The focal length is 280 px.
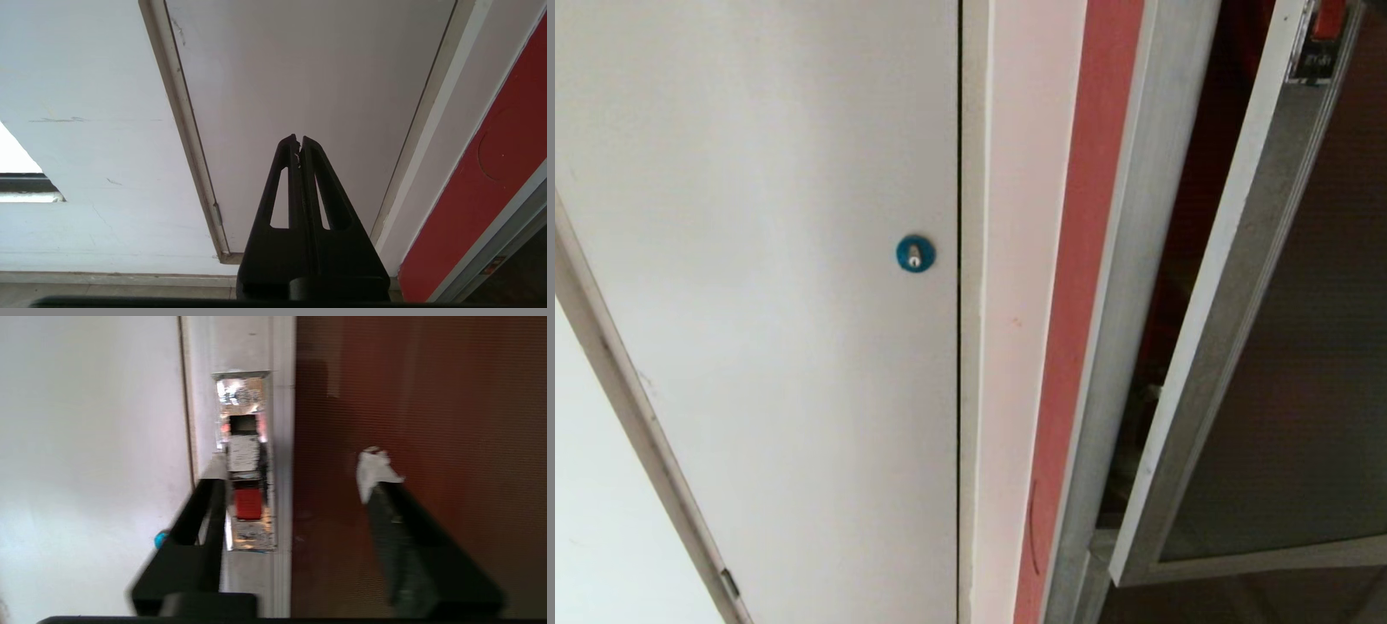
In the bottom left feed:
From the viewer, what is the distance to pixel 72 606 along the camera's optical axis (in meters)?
0.547

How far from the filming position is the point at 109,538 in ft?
1.638

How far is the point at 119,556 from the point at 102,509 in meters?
0.097

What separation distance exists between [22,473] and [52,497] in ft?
0.193

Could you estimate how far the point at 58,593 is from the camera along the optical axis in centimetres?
53.9

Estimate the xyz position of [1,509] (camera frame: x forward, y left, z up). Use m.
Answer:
(0.484, 0.485, -0.068)

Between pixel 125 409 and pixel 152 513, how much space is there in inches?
7.09

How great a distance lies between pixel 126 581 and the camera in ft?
1.717

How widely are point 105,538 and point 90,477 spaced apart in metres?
0.118

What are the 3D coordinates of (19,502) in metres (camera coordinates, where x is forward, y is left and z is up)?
(0.478, 0.449, -0.055)

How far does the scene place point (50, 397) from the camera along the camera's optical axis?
0.430 meters

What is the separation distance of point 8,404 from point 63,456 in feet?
0.360

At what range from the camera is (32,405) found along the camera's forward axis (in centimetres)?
43.4

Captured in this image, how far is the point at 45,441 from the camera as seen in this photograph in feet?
1.479

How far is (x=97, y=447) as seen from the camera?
452 millimetres

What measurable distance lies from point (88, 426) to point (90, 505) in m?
0.140

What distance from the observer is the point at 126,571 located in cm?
51.9

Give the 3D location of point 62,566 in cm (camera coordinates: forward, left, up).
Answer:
(51.9, 40.6, -18.1)
